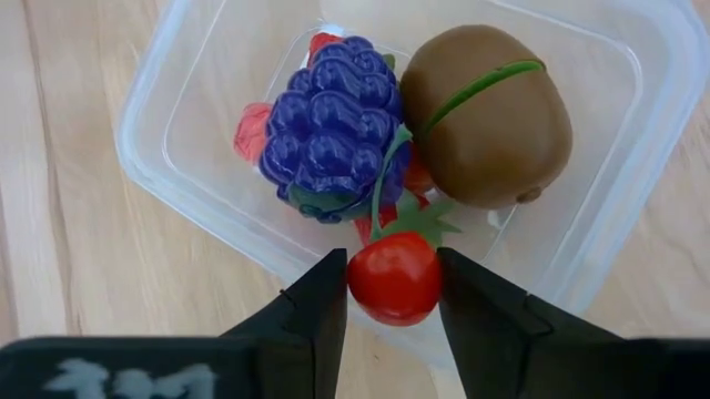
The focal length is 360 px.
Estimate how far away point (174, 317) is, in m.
0.188
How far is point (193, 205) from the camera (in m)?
0.187
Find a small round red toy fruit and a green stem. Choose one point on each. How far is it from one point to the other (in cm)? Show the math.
Small round red toy fruit: pixel (393, 269), depth ≈ 9.1 cm
Green stem: pixel (518, 67), depth ≈ 11.0 cm
Difference across the image ≈ 7.1 cm
Depth difference = 11.0 - 9.1 = 1.9 cm
Distance = √(difference across the image² + depth difference²) = √(7.1² + 1.9²) = 7.3 cm
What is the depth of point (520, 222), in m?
0.148
